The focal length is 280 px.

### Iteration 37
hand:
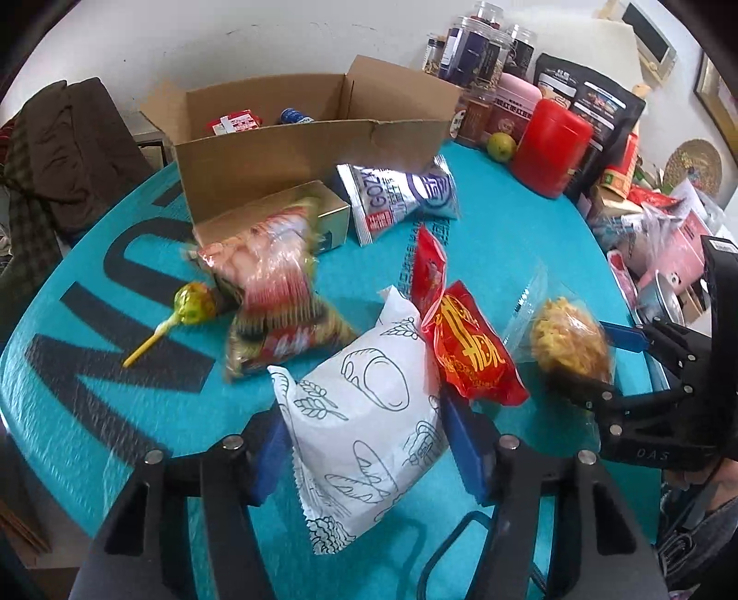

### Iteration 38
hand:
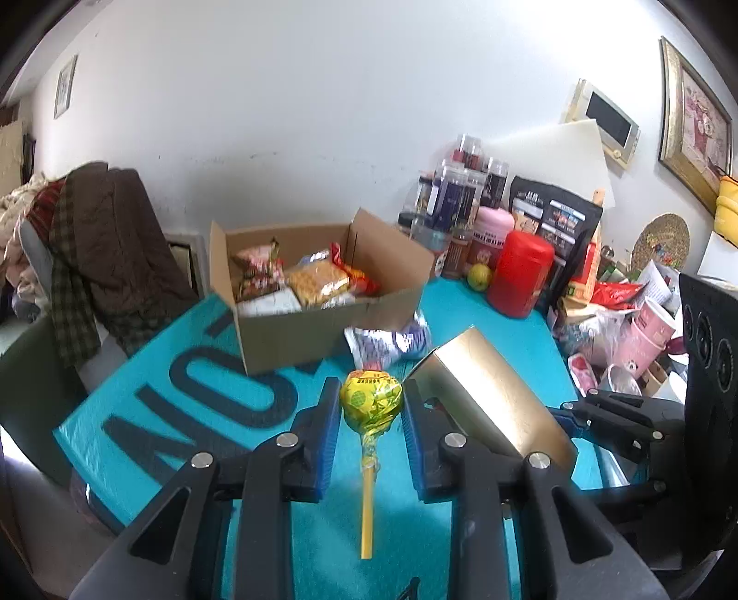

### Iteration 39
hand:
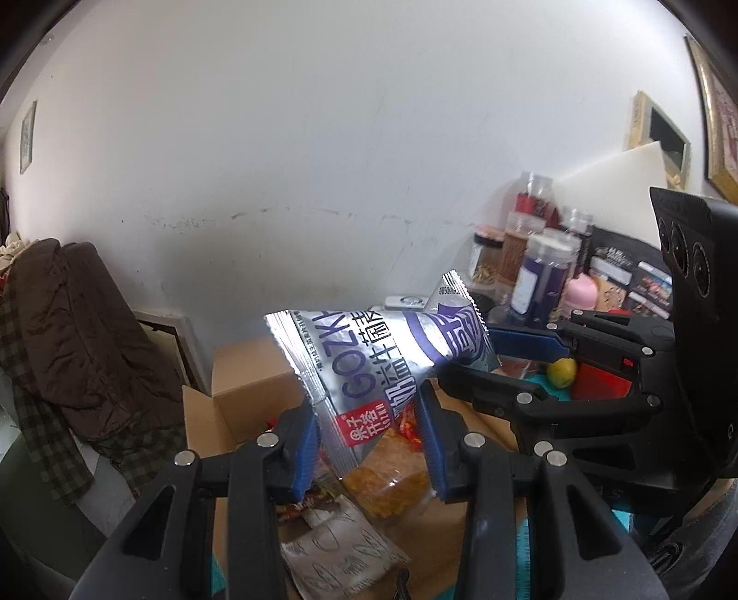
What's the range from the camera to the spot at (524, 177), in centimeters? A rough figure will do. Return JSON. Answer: {"value_cm": 38}
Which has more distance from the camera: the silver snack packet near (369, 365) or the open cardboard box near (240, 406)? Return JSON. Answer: {"value": "open cardboard box"}
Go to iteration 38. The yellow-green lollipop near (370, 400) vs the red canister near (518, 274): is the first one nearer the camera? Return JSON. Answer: {"value": true}
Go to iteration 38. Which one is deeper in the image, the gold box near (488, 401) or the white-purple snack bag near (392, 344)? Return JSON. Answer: {"value": "white-purple snack bag"}
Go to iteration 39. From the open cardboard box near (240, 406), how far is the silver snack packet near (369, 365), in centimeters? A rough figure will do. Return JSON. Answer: {"value_cm": 21}
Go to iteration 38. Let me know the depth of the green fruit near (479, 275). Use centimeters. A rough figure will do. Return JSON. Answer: {"value_cm": 54}
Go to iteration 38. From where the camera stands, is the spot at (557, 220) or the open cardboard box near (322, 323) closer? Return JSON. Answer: {"value": "open cardboard box near (322, 323)"}
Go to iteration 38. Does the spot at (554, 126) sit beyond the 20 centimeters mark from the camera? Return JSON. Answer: {"value": true}
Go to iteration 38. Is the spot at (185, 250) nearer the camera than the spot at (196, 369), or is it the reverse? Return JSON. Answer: {"value": "spot at (196, 369)"}
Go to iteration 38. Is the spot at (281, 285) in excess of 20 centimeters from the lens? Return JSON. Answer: {"value": true}
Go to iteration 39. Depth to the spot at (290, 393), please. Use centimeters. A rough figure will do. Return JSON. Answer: {"value_cm": 29}
